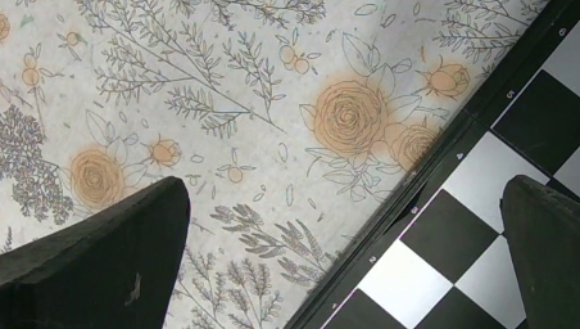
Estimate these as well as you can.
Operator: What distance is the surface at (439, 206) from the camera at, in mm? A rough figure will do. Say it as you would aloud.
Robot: two hundred sixty-eight millimetres
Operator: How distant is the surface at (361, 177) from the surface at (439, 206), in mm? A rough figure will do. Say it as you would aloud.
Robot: forty-nine millimetres
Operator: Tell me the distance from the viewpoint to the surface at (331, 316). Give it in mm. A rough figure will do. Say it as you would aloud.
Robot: three hundred four millimetres
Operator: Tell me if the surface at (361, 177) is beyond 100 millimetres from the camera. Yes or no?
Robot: yes
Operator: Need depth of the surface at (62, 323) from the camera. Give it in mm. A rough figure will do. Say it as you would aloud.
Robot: ninety-one millimetres
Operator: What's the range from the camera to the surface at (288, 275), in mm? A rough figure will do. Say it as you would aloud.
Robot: three hundred thirty-two millimetres
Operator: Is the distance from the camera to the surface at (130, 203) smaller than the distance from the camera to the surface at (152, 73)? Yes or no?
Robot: yes
